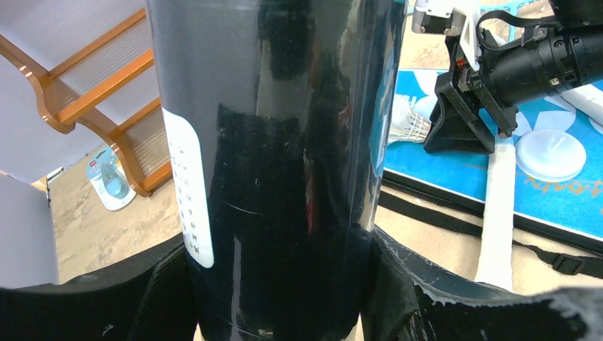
Seen from the camera, pixel (x=79, y=74) lies at a depth of 19 inches.
Looking at pixel (x=43, y=89) and pixel (x=158, y=320), what sits nearer the lens is pixel (x=158, y=320).
The scene depth at pixel (x=245, y=251) is 3 inches.
Pixel (x=106, y=251) sits 18 inches from the camera.
Between pixel (x=566, y=64) and pixel (x=283, y=76), the one that comes first in depth is pixel (x=283, y=76).
Measured in 3D, the distance from pixel (x=106, y=251) to pixel (x=283, y=76) is 21 inches.
